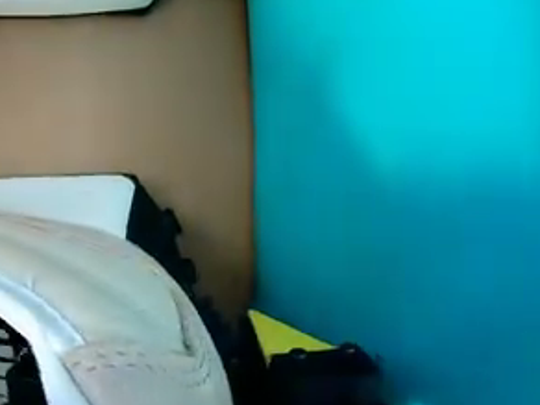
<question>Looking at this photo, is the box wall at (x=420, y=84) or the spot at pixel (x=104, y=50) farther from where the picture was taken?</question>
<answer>the spot at pixel (x=104, y=50)</answer>
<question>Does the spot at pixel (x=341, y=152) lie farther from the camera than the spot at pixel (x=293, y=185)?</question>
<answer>nope</answer>
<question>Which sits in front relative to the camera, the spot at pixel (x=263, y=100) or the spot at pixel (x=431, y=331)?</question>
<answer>the spot at pixel (x=431, y=331)</answer>
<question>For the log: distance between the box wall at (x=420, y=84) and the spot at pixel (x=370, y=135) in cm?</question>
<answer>2.0 cm</answer>
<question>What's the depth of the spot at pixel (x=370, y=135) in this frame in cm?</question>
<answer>9.2 cm</answer>
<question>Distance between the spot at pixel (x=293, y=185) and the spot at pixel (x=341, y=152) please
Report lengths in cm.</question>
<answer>2.9 cm</answer>
